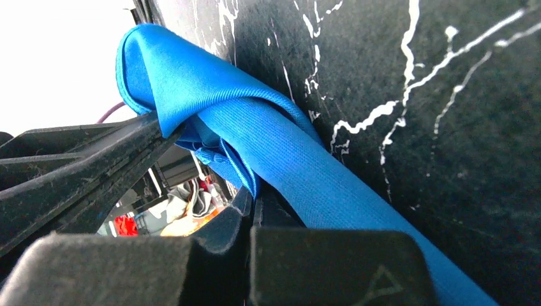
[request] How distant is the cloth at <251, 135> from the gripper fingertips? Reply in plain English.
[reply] From the fingertips, the distance to the cloth at <251, 135> comes to 7.4 centimeters.
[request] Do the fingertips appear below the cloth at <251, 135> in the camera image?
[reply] Yes.
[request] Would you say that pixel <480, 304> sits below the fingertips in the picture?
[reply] Yes.
